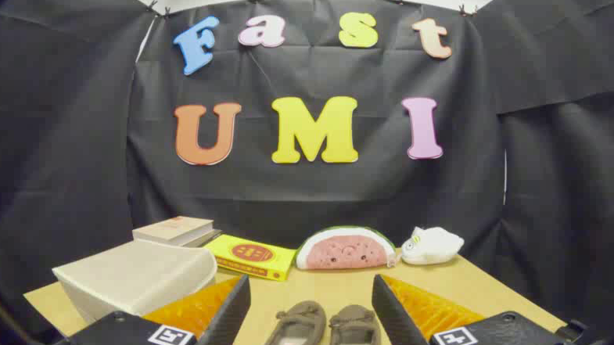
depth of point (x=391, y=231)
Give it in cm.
101.1 cm
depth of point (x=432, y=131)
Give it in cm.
99.8 cm
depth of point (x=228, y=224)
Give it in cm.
104.7 cm
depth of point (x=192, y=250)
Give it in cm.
43.6 cm
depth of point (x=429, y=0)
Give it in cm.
104.6 cm
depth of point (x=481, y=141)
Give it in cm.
95.6 cm
